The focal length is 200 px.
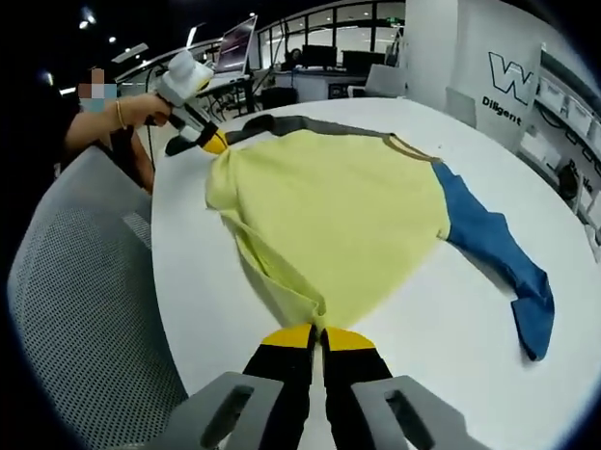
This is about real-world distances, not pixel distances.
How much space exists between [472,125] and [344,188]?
208.9cm

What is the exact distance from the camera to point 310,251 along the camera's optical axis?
0.640ft

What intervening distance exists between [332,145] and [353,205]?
17.4 centimetres

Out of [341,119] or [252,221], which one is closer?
[252,221]

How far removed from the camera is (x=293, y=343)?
8.4 cm

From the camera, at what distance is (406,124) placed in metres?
0.492

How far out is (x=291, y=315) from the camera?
5.47 inches

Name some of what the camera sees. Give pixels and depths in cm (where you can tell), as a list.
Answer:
- yellow shirt (331, 204): 24.0 cm
- white table (456, 349): 11.1 cm
- blue sleeve (500, 257)

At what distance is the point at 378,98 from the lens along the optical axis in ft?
2.533

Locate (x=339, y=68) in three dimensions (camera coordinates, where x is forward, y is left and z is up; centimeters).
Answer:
(238.7, -53.6, 240.1)

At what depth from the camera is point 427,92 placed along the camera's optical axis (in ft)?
5.337

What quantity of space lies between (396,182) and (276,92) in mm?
2560

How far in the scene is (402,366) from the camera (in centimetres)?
11.3

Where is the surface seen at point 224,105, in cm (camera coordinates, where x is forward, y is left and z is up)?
(367.5, 170.2, 262.5)

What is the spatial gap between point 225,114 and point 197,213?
13.487 ft

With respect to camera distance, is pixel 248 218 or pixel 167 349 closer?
pixel 167 349

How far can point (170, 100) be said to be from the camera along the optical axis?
0.701 ft

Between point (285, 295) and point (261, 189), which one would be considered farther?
point (261, 189)
